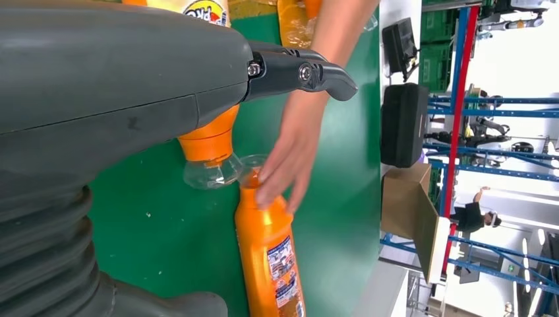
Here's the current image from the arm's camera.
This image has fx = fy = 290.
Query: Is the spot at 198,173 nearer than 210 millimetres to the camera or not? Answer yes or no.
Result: no
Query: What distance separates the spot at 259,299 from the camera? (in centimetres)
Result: Looks like 41.0 centimetres.
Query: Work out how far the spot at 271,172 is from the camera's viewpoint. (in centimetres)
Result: Around 36.4 centimetres.
